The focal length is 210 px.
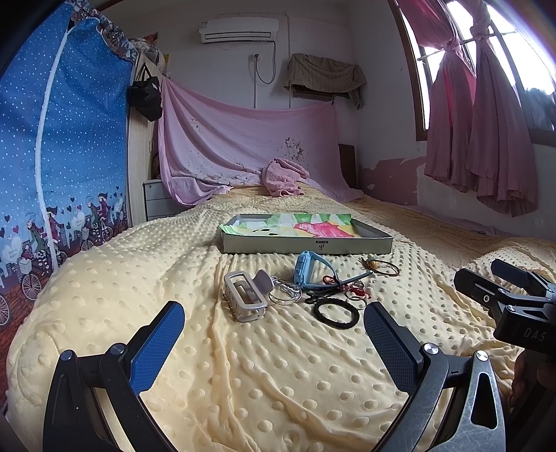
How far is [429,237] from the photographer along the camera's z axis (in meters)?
0.741

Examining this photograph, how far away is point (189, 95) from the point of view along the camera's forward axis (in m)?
1.535

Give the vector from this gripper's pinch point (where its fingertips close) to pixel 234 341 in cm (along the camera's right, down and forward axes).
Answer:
(-4.0, 6.6, 6.8)

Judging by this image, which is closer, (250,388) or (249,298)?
(250,388)

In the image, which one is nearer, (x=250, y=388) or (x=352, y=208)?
(x=250, y=388)

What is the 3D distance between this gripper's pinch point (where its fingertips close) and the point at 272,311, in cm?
12.8

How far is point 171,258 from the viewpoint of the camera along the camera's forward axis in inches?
12.43

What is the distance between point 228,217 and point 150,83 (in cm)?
122.0

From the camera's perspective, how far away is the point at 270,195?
1.446 meters

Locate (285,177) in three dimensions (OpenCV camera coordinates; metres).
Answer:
(0.076, -0.454, 1.467)

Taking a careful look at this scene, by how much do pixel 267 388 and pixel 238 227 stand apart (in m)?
0.454

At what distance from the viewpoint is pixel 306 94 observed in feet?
5.762

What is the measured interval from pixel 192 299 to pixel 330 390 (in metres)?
0.183

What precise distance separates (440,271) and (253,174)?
148.4 centimetres

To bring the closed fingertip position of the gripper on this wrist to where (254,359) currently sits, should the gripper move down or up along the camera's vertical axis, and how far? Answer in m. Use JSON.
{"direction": "down", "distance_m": 0.073}

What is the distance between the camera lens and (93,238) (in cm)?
71.1

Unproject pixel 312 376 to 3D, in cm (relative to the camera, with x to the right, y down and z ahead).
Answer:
(3.3, 11.5, 15.6)

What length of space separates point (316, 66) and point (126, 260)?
7.453ft

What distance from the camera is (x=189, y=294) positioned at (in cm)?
24.1

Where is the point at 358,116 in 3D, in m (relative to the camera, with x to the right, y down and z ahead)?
(0.868, -1.290, 1.812)

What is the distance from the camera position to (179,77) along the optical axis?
1.499 meters

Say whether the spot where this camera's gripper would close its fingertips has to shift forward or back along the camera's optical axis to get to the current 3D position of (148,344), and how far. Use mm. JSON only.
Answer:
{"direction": "back", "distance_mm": 63}

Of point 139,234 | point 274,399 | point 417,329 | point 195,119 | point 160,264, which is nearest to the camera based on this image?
point 274,399

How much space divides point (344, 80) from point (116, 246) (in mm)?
2302

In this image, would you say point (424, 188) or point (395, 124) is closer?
point (424, 188)

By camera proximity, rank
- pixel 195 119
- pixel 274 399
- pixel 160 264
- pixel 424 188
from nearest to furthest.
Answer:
pixel 274 399 < pixel 160 264 < pixel 424 188 < pixel 195 119

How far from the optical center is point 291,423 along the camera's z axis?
0.378 feet
